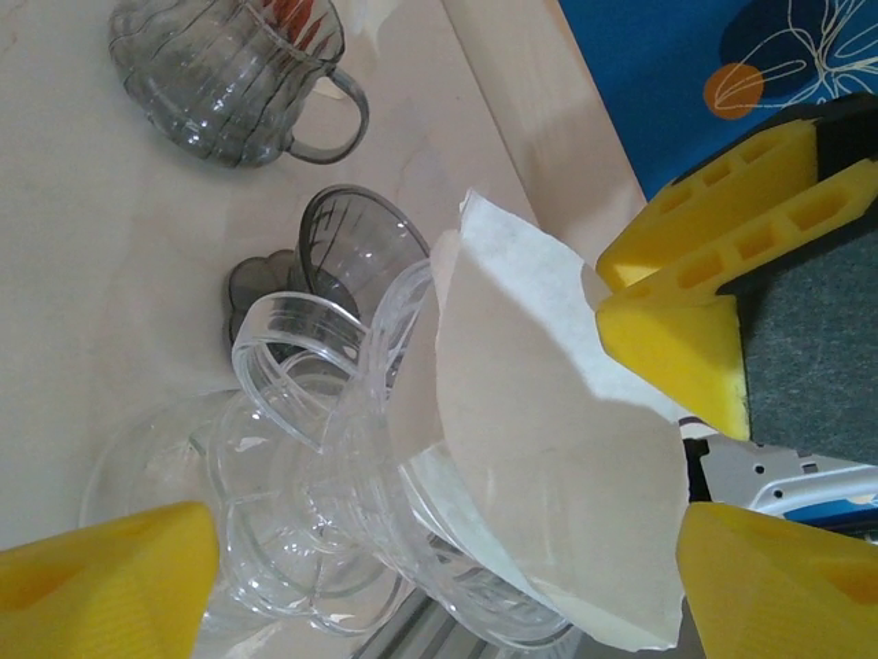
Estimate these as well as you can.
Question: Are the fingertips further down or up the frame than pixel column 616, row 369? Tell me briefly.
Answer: The fingertips are further down in the frame.

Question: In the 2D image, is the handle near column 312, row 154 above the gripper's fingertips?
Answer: Yes.

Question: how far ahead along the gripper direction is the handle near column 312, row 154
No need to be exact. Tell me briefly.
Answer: 30 cm more.

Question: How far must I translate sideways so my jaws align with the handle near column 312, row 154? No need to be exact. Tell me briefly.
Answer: Around 9 cm left.

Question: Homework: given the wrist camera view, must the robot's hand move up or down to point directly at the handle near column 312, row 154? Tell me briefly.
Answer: Direction: up.

